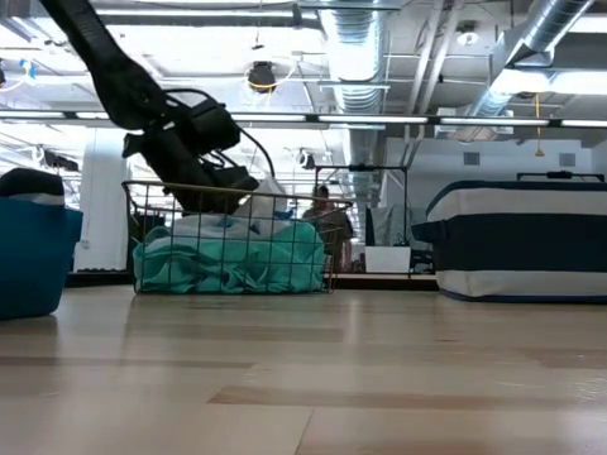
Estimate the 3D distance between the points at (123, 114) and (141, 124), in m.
0.022
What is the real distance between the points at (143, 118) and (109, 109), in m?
0.046
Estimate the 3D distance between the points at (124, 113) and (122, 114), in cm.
0.8
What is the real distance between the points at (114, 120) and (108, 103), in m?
0.023
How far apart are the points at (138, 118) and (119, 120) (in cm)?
2.9
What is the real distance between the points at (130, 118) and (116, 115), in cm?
2.6
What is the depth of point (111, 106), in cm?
51.9
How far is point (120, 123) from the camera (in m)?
0.532
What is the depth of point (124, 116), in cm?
51.4
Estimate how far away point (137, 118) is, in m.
0.520
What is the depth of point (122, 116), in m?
0.517
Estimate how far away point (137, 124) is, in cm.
52.7
